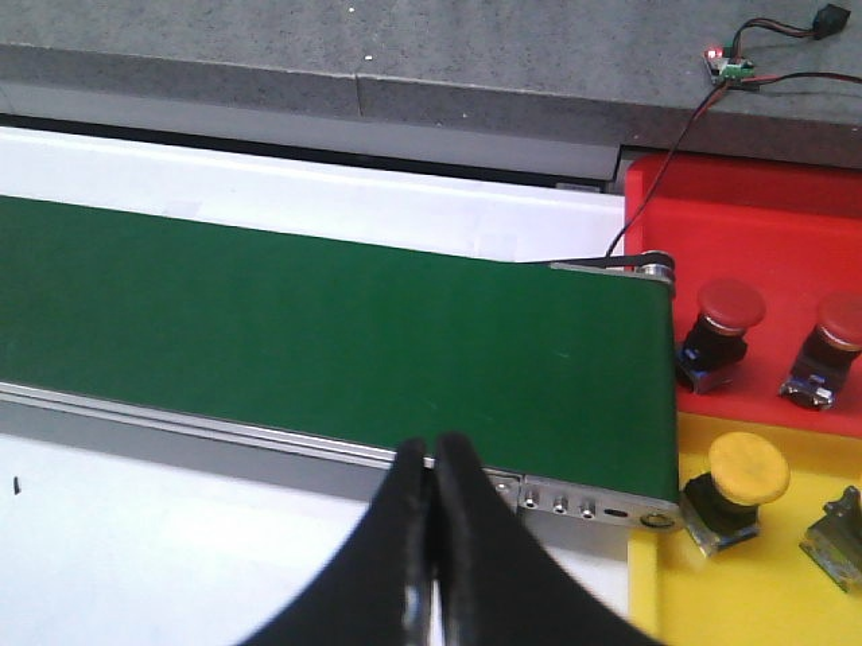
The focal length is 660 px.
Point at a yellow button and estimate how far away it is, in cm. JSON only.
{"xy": [749, 470], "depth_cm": 32.6}
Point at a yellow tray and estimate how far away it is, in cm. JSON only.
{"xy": [758, 592], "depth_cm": 36.1}
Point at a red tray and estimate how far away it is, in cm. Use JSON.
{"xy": [776, 228], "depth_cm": 54.6}
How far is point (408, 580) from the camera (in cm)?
7.2
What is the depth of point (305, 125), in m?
0.605
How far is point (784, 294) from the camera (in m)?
0.500
